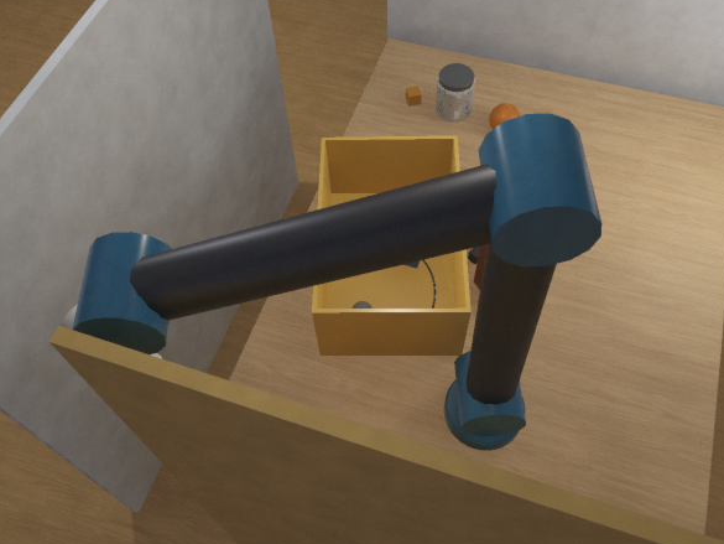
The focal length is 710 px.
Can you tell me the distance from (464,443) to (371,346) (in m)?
0.230

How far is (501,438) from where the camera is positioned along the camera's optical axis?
46.66 inches

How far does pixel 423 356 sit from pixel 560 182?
27.60 inches

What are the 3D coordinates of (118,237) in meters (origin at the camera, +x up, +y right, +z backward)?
(0.040, -0.283, -0.821)

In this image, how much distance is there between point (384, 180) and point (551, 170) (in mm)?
821

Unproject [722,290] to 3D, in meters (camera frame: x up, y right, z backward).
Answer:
(-0.035, 0.684, -1.355)

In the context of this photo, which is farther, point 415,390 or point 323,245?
point 415,390

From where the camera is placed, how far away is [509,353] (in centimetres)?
93.9

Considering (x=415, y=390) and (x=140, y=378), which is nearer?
(x=140, y=378)

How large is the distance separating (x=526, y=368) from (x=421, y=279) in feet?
0.857

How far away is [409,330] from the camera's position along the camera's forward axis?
121.5cm

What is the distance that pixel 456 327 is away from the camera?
120.5 cm

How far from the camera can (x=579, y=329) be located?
52.07 inches

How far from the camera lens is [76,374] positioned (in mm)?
1400

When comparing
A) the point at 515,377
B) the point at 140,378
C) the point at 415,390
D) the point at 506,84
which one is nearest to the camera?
the point at 140,378

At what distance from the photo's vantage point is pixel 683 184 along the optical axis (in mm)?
1488

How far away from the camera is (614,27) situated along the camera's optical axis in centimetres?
155.0
